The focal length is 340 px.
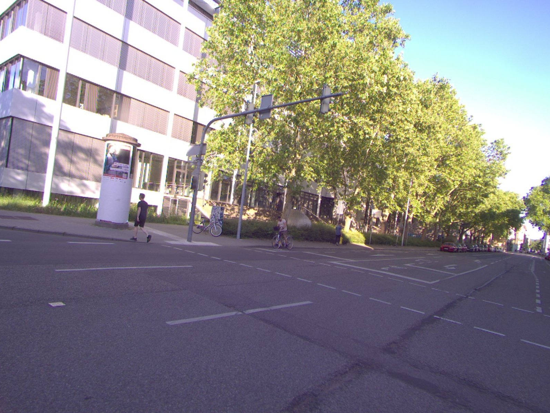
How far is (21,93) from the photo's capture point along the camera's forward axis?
21351 mm

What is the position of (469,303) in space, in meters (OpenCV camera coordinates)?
(5.09, 2.45, 8.89)

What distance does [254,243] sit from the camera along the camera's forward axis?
59.8ft

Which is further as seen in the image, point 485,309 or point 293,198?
point 293,198

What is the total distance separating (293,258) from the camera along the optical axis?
13604 mm

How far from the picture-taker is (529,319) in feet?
26.1

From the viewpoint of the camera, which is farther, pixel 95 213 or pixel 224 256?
pixel 95 213

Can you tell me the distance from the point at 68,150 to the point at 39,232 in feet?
47.4

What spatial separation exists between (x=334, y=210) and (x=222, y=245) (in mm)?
37605

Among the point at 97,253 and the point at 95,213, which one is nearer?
the point at 97,253

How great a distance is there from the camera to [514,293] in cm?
1241

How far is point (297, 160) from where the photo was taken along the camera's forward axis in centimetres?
2195

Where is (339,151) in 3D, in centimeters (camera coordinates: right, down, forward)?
(490, -399, 2587)

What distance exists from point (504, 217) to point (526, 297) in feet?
258

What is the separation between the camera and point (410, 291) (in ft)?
30.7

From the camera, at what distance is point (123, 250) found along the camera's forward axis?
390 inches

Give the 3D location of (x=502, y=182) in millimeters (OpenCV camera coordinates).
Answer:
(30752, -3112, 46345)

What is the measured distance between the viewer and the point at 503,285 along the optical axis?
47.7 feet

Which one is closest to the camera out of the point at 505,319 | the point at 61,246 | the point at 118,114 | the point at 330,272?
the point at 505,319

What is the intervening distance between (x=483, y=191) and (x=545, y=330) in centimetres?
4919

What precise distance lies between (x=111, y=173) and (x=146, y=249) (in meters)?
5.98

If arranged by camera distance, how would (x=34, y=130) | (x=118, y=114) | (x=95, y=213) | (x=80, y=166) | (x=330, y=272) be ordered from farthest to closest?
(x=118, y=114) > (x=80, y=166) > (x=34, y=130) > (x=95, y=213) > (x=330, y=272)

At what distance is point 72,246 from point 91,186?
17.5m
